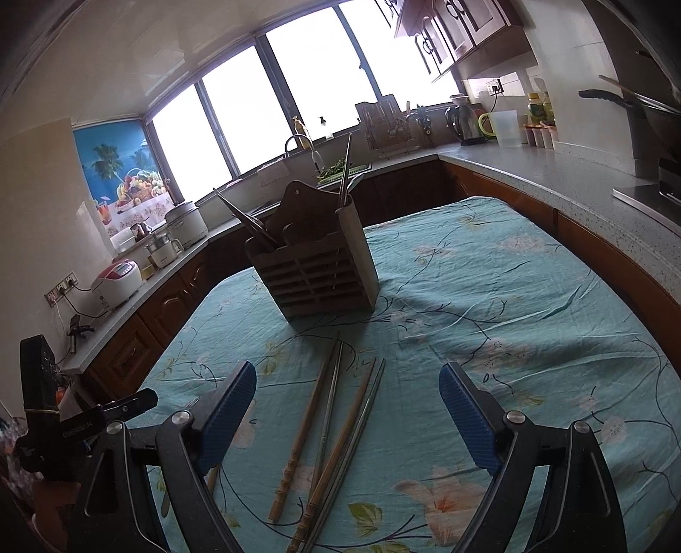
Estimate the camera's range to point (420, 421). Answer in a sentence.
=> The image puts point (420, 421) at a depth of 7.0 in.
Estimate the camera's range to the floral cloth seen at (511, 298). Answer in a sentence.
=> The image puts the floral cloth seen at (511, 298) at a depth of 9.4 in.
Estimate the camera's range to point (378, 69). Answer in a sentence.
=> The image puts point (378, 69) at a depth of 52.2 in.
Estimate the camera's range to point (458, 215). Answer in a sentence.
=> The image puts point (458, 215) at a depth of 18.4 in.
Estimate the camera's range to point (256, 155). Answer in a sentence.
=> The image puts point (256, 155) at a depth of 68.2 in.
Estimate the camera's range to point (368, 171). Answer in a sentence.
=> The image puts point (368, 171) at a depth of 44.1 in.
For point (250, 455) and point (188, 400), whose distance to the camera is larger? Answer in a sentence.
=> Comparing point (188, 400) and point (250, 455), the more distant object is point (188, 400).
